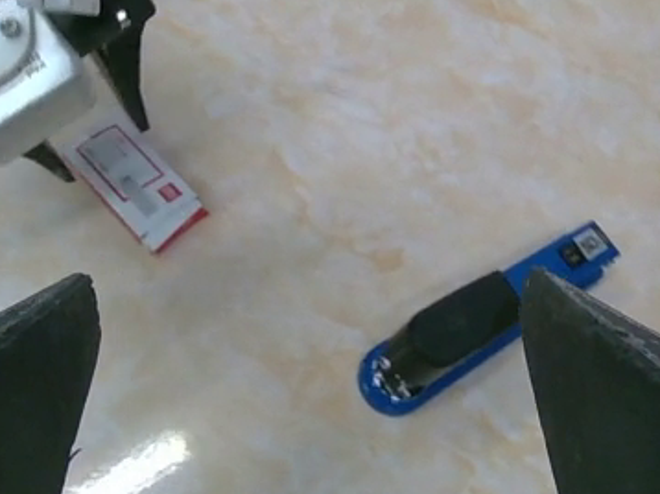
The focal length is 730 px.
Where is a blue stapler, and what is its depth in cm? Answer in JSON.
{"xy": [478, 325], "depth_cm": 31.7}
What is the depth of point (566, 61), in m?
0.479
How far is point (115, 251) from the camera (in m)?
0.378
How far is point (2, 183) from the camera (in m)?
0.387
